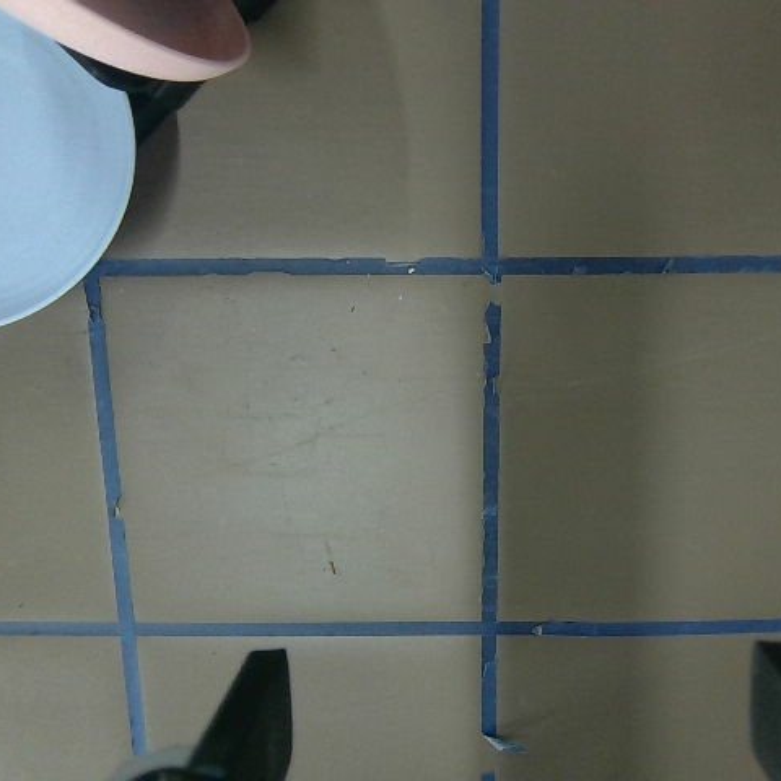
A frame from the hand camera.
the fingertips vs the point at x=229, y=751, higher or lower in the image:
higher
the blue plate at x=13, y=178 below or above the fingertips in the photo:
above
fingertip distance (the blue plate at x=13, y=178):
16 inches
